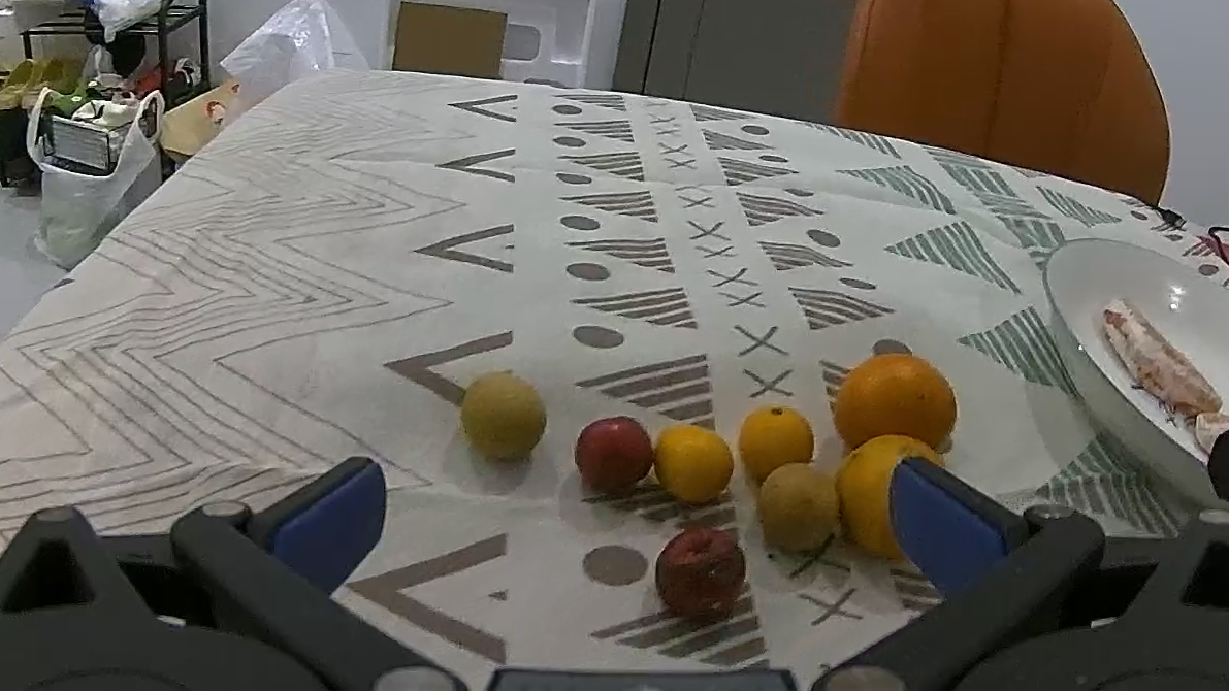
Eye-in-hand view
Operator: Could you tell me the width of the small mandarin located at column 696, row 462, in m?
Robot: 0.024 metres
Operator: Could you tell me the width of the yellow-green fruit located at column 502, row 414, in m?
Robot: 0.026 metres
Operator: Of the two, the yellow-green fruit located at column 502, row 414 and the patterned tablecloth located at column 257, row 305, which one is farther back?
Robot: the patterned tablecloth
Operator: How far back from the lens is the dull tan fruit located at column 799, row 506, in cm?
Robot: 21.5 centimetres
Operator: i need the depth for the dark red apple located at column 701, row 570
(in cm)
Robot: 19.2 centimetres
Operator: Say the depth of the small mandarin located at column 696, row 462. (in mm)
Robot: 226 millimetres
